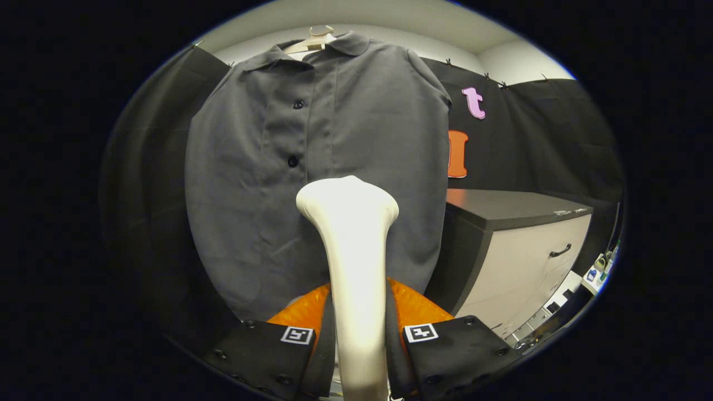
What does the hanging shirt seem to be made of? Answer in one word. Fabric
Along the viewing direction, how far away is the point at (462, 270)? In centimeters, please. 21.5 centimetres
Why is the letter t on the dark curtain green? The letter t isn't green; it's a pinkish-purple colour.
Does the cream garment steamer @ (351, 245) or the dark grey shirt @ (317, 167) sit farther from the camera? the dark grey shirt
Camera-to-point at (454, 157) range? In centimeters, please. 95.4 centimetres
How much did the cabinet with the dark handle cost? I can't tell what the cabinet cost from this photo.
